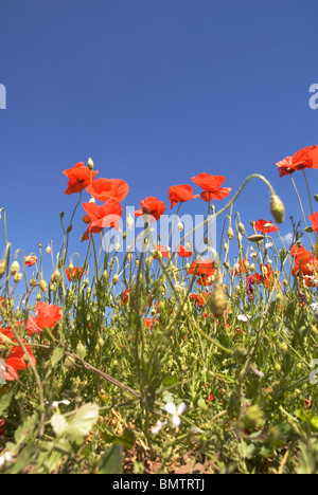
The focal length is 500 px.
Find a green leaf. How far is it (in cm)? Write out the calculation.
Location: (83, 421)
Endpoints: (72, 436), (95, 404)
Size in the image = sqrt((95 - 72)**2 + (436 - 404)**2) = 39 px
Physical size ~ 2.9 cm
Distance from the camera = focal length * physical size / size in the image = 500 * 2.9 / 39 = 37.2 cm
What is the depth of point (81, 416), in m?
0.371
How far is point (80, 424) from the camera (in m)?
0.366
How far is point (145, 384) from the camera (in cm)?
40.3
